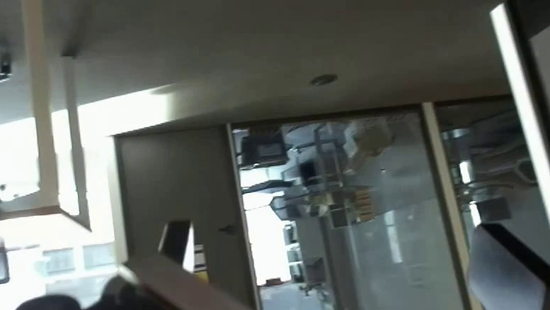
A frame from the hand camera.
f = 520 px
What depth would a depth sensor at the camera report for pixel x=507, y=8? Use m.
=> 3.3
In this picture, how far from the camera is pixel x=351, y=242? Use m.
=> 5.5
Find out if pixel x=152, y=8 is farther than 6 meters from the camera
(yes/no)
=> no
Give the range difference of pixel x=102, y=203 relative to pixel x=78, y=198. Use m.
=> 2.0
